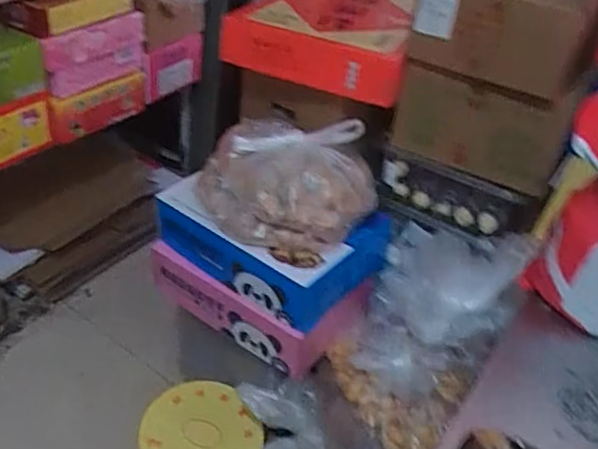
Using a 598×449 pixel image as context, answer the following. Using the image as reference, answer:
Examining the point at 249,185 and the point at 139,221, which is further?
the point at 139,221

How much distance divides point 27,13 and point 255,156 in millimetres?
685

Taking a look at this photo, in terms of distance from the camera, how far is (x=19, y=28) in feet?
4.36

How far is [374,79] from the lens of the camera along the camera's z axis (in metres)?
1.05

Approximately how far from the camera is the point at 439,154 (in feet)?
3.64

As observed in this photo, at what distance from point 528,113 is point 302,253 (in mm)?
431

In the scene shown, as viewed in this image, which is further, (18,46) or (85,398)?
(85,398)

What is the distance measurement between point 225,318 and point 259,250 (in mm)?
205

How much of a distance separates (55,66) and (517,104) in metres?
1.03

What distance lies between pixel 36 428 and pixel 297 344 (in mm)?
899

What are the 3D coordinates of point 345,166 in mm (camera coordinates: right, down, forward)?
(82, -101, 1062)

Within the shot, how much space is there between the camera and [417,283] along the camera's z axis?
1063 mm

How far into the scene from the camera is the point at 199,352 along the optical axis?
1707 millimetres

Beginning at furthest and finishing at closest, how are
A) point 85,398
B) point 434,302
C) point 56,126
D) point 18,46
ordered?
point 85,398
point 56,126
point 18,46
point 434,302

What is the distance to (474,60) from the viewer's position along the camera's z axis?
1027 millimetres

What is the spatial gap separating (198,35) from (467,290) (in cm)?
111.4

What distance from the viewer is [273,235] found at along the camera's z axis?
1049 mm

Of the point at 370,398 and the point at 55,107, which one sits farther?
the point at 55,107

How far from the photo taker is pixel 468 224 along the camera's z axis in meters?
1.15

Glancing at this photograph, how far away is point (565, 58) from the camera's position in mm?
1002

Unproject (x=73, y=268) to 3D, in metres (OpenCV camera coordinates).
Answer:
(-0.693, 0.135, 1.810)

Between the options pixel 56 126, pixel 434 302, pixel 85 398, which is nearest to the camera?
pixel 434 302

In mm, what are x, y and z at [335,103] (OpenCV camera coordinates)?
(66, -224, 1115)
